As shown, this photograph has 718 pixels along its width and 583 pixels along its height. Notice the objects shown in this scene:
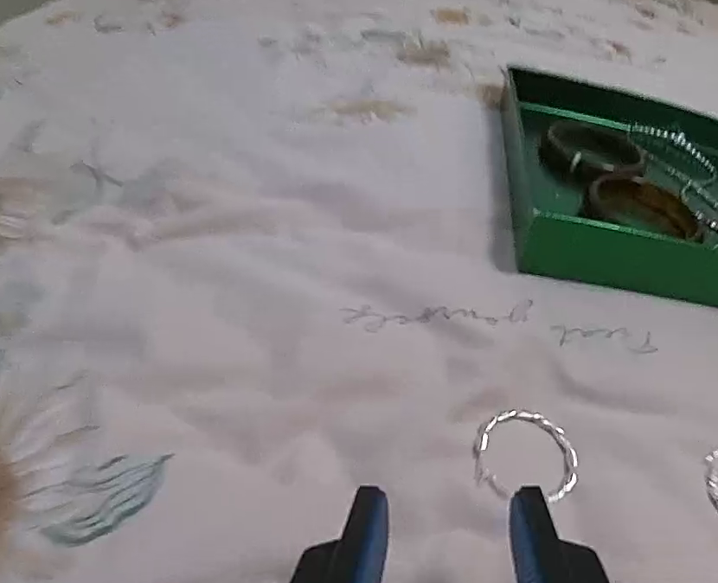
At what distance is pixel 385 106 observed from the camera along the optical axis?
1.231ft

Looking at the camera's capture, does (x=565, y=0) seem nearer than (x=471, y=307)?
No

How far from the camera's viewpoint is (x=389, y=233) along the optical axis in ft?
0.855

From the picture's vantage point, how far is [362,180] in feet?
0.972

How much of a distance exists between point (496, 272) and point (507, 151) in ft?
0.386

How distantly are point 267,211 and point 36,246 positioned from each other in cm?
13.7

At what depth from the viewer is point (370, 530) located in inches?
3.88

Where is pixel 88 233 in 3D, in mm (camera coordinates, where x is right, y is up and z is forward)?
(-150, 35, 267)

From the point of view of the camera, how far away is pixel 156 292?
23.3 centimetres

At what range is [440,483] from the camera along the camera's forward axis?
166mm

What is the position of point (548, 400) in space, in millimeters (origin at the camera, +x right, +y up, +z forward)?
(71, -41, 189)

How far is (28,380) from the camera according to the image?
7.82 inches

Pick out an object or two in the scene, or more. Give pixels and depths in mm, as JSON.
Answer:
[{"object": "green tray", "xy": [707, 289], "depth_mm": 222}]

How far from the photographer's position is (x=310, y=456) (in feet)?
0.574

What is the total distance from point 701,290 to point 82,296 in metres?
0.301

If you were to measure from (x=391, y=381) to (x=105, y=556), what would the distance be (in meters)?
0.122

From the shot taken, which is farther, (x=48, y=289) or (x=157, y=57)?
(x=157, y=57)

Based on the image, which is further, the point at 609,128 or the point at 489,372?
the point at 609,128
